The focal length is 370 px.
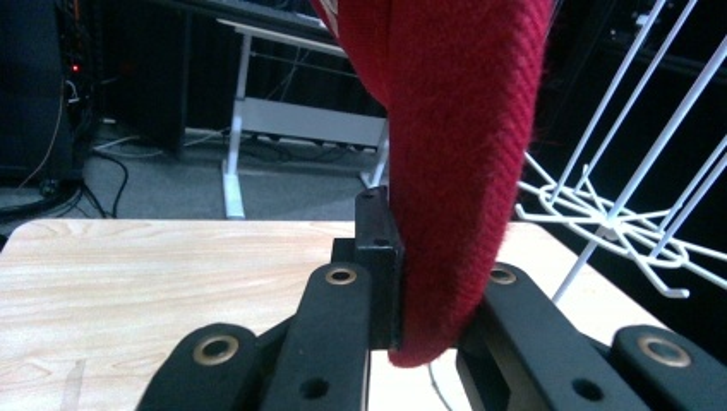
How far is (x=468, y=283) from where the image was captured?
0.232 ft

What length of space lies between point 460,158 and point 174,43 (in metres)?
1.549

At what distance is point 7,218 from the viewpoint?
1135 mm

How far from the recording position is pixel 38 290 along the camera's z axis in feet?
1.045

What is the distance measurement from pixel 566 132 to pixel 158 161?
1736mm

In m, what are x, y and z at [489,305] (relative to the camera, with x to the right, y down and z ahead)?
(0.023, 0.018, 0.069)

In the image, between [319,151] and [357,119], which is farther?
[319,151]

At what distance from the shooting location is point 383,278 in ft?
0.267

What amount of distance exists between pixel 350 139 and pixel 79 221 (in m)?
1.511

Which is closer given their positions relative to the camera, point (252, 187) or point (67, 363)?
point (67, 363)

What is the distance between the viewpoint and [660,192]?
1.215 m

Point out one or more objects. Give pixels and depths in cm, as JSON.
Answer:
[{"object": "red fabric", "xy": [463, 172], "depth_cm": 6.4}]

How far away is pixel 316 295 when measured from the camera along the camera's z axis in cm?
6.8

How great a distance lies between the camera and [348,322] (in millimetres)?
61

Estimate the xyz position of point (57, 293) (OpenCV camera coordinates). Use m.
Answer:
(-0.266, 0.076, 0.320)

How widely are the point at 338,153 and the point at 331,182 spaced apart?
40.6 cm

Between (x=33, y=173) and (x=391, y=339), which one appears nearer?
(x=391, y=339)

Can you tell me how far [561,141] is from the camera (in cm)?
149.1
